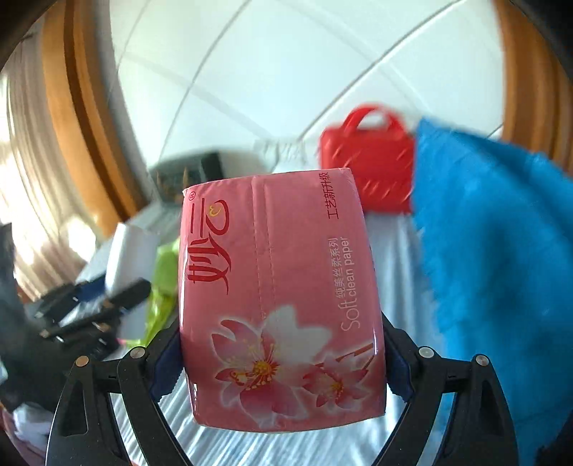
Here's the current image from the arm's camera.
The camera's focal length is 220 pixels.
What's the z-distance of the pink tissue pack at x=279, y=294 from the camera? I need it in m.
0.08

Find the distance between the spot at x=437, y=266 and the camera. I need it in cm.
28

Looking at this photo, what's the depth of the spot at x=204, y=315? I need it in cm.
8

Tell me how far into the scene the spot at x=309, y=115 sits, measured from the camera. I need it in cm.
58

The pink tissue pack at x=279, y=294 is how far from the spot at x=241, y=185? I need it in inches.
2

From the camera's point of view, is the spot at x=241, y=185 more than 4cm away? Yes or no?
Yes

